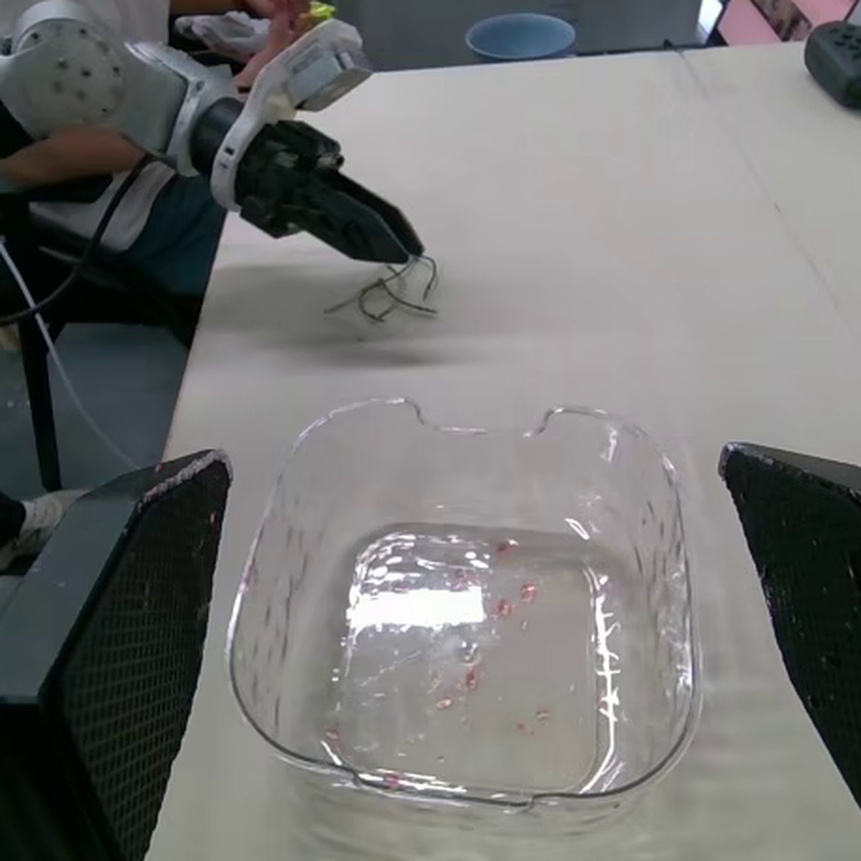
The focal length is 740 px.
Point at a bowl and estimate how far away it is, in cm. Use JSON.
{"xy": [461, 626], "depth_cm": 31.5}
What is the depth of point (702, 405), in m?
0.389
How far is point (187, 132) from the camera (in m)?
0.417
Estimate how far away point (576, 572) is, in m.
0.327
